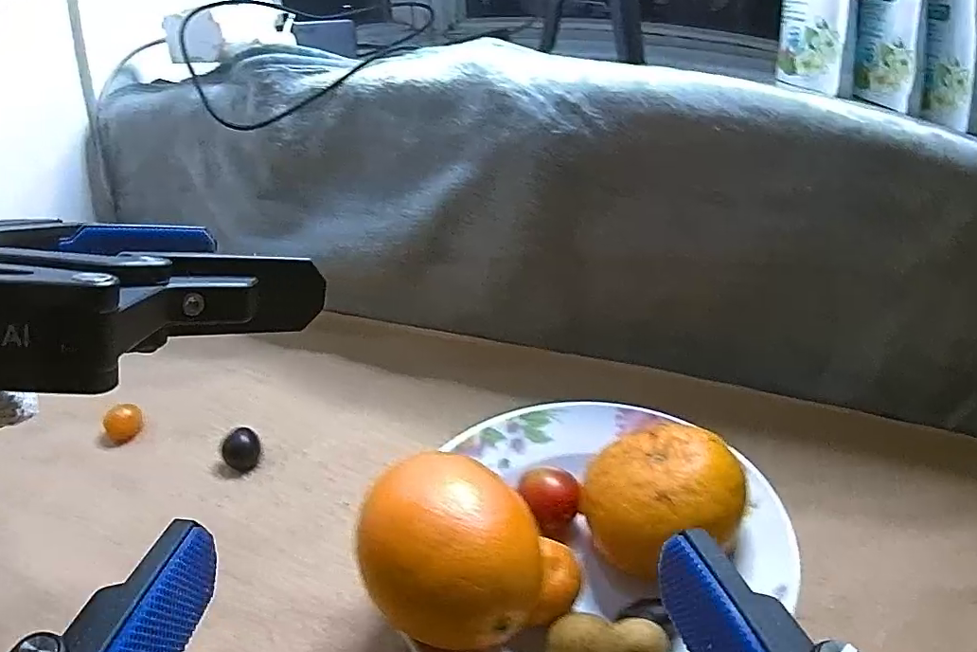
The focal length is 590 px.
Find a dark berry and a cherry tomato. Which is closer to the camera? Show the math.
Dark berry: at (240, 449), depth ≈ 32.4 cm
Cherry tomato: at (550, 494), depth ≈ 26.3 cm
Compare the depths: 26.3 < 32.4
Answer: cherry tomato
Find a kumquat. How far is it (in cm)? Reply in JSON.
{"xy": [122, 423], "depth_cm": 35.3}
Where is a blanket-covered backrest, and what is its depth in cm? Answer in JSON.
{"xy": [619, 198], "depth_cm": 29.4}
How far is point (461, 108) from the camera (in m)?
0.311
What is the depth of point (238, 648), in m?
0.231
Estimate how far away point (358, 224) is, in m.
0.369
